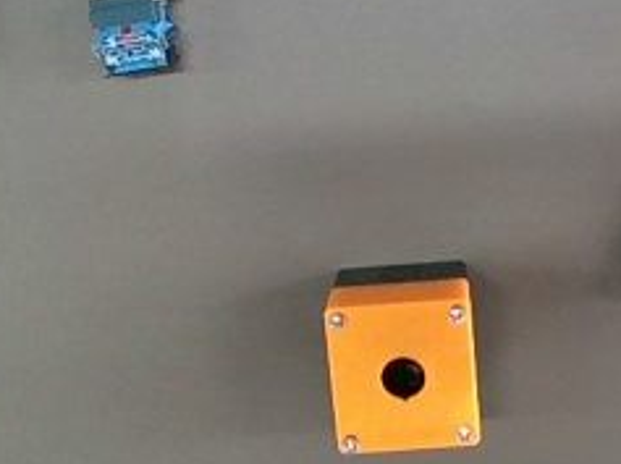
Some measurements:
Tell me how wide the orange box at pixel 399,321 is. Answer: Approx. 7.1 cm
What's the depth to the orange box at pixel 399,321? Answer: Approx. 49.8 cm
